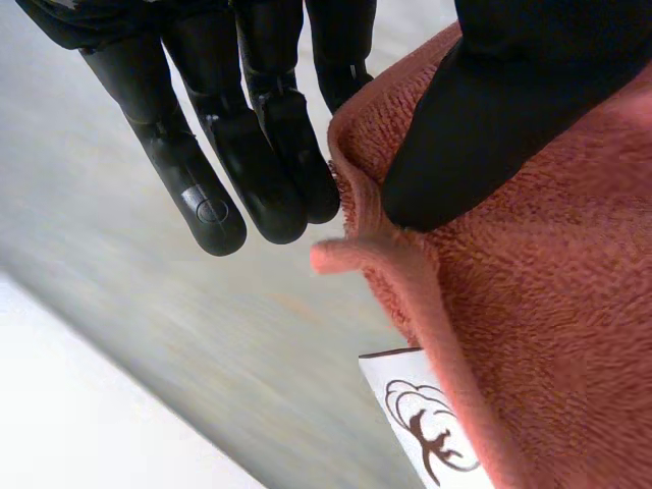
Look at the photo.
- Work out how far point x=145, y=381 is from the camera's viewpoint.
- Approximately 59.1 cm
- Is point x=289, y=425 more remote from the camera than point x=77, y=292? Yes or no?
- No
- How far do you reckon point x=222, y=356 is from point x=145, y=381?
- Approximately 13.3 cm
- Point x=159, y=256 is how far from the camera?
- Approximately 61.4 cm
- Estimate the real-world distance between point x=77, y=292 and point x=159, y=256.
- Approximately 16.1 cm
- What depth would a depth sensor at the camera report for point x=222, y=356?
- Approximately 56.5 cm
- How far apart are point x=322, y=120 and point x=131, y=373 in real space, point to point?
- Approximately 47.1 cm
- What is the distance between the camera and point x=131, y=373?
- Approximately 59.9 cm
